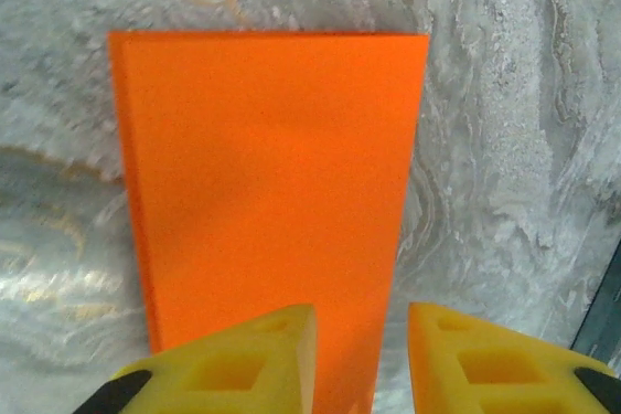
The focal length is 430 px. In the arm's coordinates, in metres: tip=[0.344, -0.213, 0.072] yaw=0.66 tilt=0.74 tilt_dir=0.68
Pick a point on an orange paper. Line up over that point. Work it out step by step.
Orange paper: pixel (266, 140)
Spot straight below the gripper: (251, 236)
Error right in the picture ≈ 0.007 m
Error up in the picture ≈ 0.027 m
Picture right, in the arm's axes = (cos(yaw), sin(yaw)) = (cos(0.66), sin(0.66)) = (0.790, 0.613)
Picture up, in the arm's axes = (-sin(yaw), cos(yaw)) = (-0.613, 0.790)
Move = error right · picture right + error up · picture up = 0.007 · (0.790, 0.613) + 0.027 · (-0.613, 0.790) = (-0.011, 0.026) m
Goal = tip + move = (0.344, -0.213) + (-0.011, 0.026) = (0.333, -0.187) m
Distance to move = √((-0.011)² + 0.026²) = 0.028 m
Lined up before moving (within 0.02 m)? 0.028 ≥ 0.02, so no
